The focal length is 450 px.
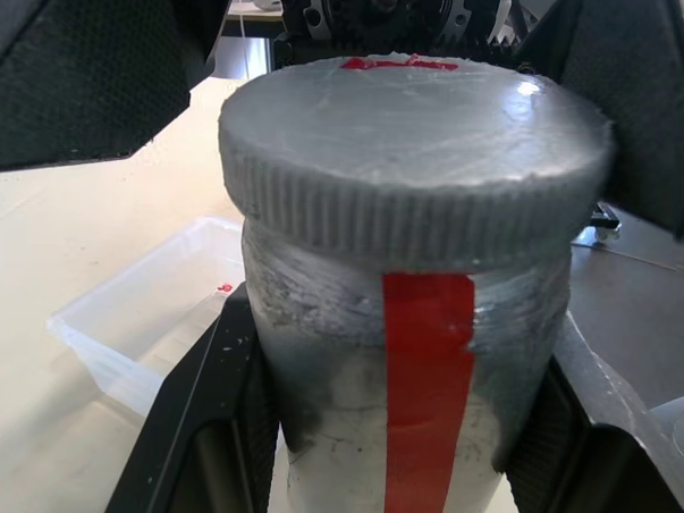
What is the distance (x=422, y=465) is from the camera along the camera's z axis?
6.5cm

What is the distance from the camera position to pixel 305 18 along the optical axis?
0.391ft

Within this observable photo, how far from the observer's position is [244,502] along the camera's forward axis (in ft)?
0.215

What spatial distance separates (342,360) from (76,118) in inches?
1.85

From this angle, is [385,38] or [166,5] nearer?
[166,5]

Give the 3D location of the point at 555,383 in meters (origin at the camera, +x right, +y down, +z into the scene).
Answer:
(0.030, 0.018, 0.062)

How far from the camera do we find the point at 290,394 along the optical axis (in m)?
0.066

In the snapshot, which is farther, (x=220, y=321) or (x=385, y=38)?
(x=385, y=38)

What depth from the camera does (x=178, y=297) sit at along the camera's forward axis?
26.2 cm

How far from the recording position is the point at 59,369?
229 millimetres

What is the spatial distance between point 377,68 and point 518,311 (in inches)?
1.62

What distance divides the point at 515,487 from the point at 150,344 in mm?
203

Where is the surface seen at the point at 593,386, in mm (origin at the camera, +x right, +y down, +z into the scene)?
(34, 18, 60)

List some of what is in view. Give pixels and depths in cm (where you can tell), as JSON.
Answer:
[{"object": "clear box", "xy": [140, 331]}, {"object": "red strip", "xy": [428, 381], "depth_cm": 5.6}]

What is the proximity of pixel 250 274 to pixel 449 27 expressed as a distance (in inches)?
3.56

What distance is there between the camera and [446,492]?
0.226ft

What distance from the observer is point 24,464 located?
0.188 meters

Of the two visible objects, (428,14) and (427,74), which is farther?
(428,14)
